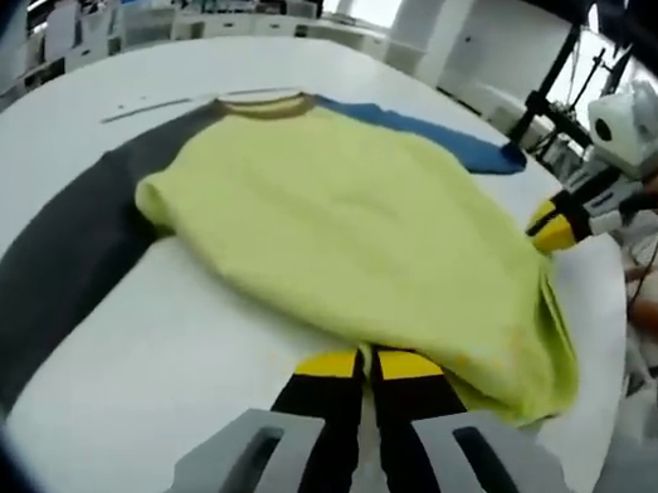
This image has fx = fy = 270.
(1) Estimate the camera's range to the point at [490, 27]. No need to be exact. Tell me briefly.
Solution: Measured from the camera, the point at [490, 27] is 269 centimeters away.
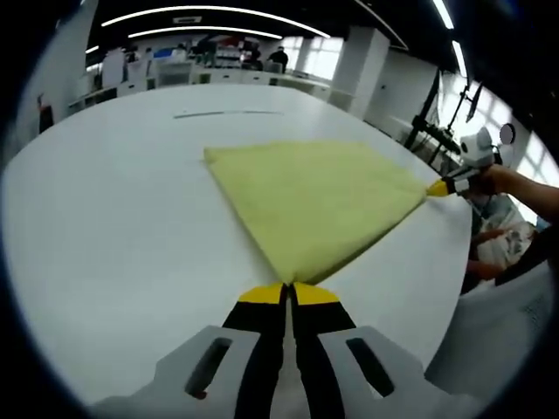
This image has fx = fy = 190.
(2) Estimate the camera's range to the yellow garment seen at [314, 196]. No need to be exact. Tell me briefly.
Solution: Measured from the camera, the yellow garment seen at [314, 196] is 21 centimeters away.
